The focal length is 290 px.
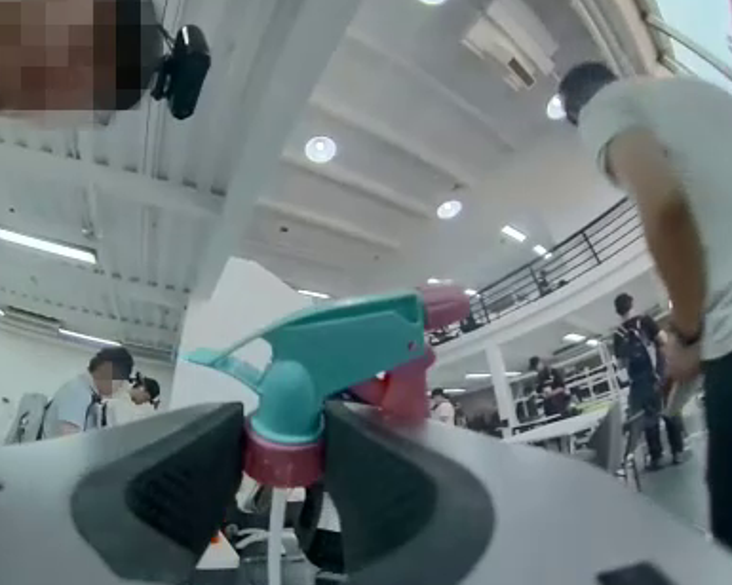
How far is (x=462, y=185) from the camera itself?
21.543 ft

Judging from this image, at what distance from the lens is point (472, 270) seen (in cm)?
684.6

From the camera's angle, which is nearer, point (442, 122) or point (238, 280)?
point (238, 280)

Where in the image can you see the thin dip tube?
(274, 557)

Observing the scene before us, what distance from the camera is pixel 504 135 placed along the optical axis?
5378 millimetres

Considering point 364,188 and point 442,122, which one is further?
point 364,188

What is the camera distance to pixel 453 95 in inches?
178.11

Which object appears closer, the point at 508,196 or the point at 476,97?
the point at 476,97

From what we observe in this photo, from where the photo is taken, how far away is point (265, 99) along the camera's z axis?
1269 mm

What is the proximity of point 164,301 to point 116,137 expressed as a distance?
8.015 feet

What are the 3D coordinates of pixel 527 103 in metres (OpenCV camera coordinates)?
(3.220, -3.348, 4.667)

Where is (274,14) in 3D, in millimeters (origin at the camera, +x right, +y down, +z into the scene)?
(-358, -1381, 1000)

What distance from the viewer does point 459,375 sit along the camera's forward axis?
6.953 metres

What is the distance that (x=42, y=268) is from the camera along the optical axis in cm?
225.4

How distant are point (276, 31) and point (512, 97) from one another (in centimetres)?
518.7

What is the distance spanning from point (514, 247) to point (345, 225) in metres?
3.884

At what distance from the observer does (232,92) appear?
1.300 meters

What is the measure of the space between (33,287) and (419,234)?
27.504 ft
